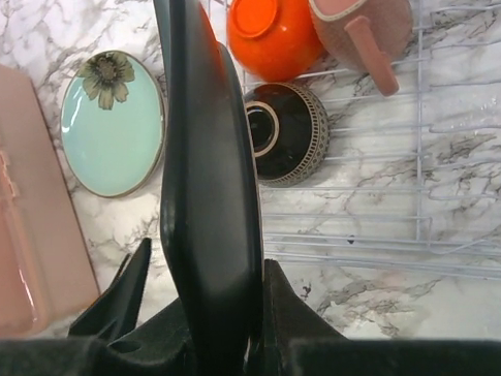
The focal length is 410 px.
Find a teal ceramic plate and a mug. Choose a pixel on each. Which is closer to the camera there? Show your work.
Teal ceramic plate: at (113, 124), depth ~ 57.1 cm
Mug: at (358, 3), depth ~ 29.6 cm
Comparison: 29.6 < 57.1
Closer: mug
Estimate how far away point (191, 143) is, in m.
0.082
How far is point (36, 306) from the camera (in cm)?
51.4
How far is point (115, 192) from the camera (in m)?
0.564
